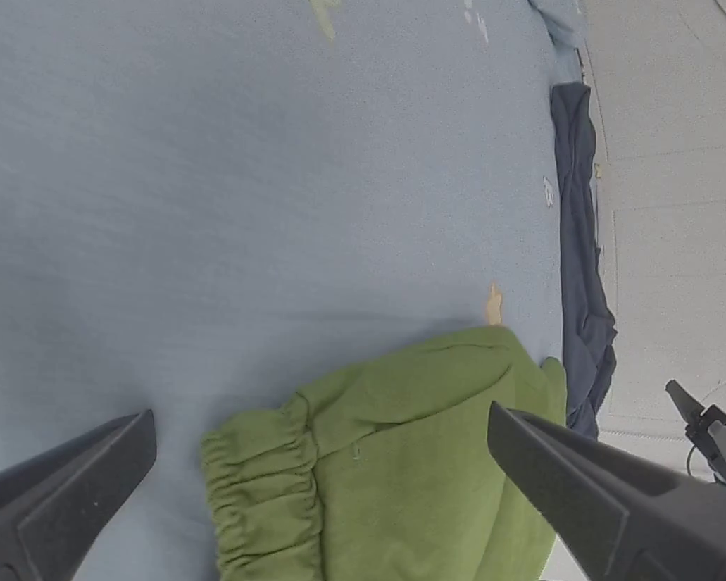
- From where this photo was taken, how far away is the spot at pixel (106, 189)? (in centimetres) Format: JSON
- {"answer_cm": 7.1}
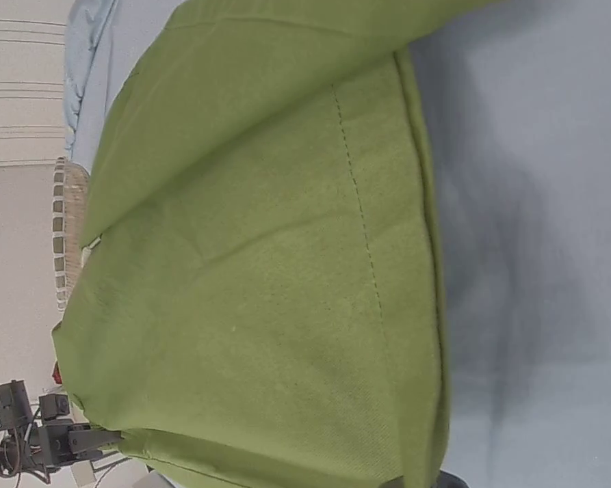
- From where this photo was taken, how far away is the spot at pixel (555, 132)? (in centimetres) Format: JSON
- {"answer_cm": 7.1}
